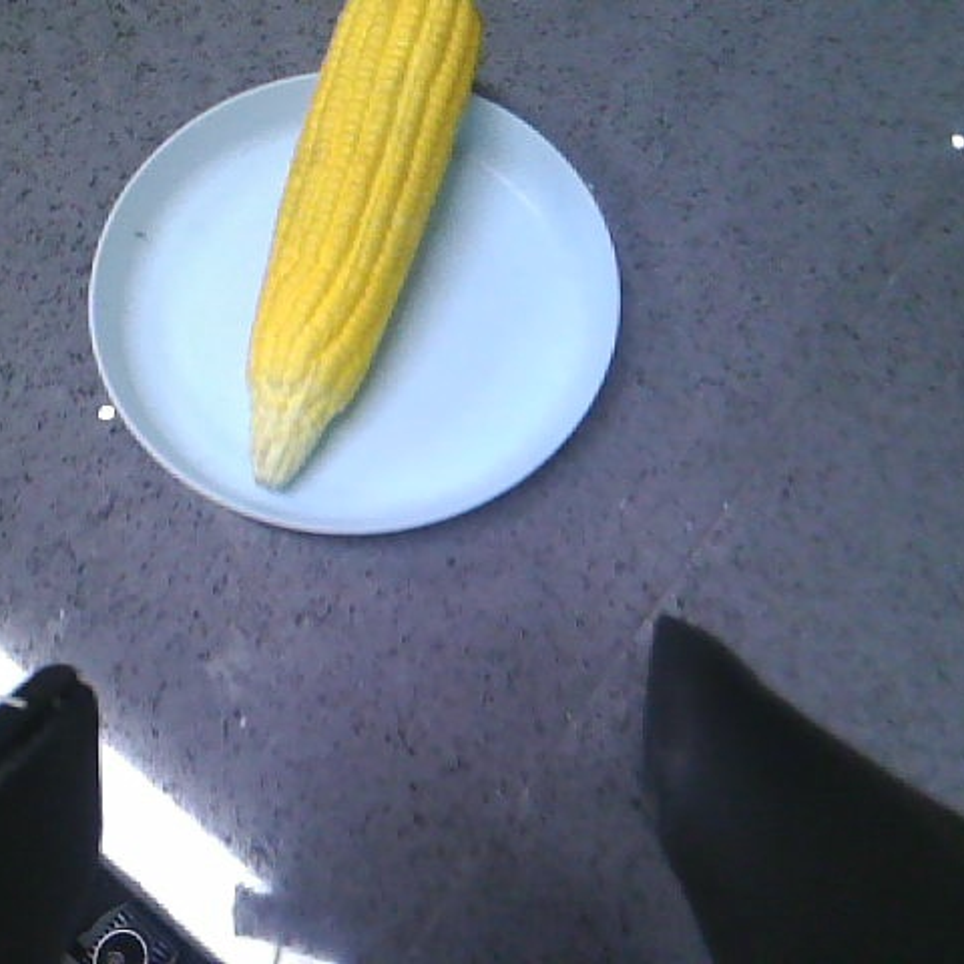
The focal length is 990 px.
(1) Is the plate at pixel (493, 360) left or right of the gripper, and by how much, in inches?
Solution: Right by 1.7 inches
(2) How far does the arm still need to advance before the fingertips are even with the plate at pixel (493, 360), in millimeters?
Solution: Around 246 millimeters
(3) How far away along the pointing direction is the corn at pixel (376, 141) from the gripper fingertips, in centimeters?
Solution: Around 23.9 centimeters
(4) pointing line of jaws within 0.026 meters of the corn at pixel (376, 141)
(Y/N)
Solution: N
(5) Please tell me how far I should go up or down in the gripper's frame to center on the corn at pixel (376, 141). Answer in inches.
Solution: Up by 2.1 inches
